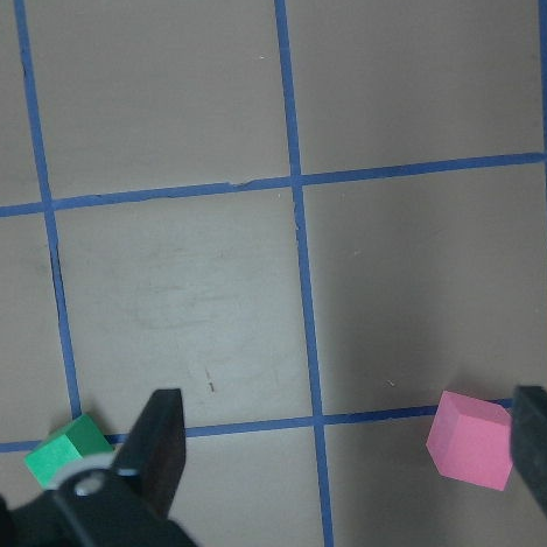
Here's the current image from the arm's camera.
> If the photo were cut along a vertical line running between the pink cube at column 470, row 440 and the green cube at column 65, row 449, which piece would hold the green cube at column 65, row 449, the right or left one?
left
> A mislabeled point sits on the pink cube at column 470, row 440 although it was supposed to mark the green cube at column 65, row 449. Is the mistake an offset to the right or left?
right
